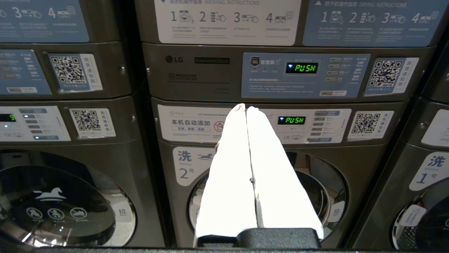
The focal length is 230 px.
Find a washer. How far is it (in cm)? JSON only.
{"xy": [78, 198], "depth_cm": 75.2}
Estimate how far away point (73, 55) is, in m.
0.502
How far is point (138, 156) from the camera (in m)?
0.677
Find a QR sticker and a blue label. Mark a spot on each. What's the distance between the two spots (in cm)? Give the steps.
QR sticker: at (387, 67), depth ≈ 52.5 cm
Blue label: at (376, 23), depth ≈ 46.8 cm
Difference across the image ≈ 9.8 cm
Depth difference = 52.5 - 46.8 = 5.7 cm
Distance = √(difference across the image² + depth difference²) = √(9.8² + 5.7²) = 11.3 cm
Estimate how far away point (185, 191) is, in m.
0.722
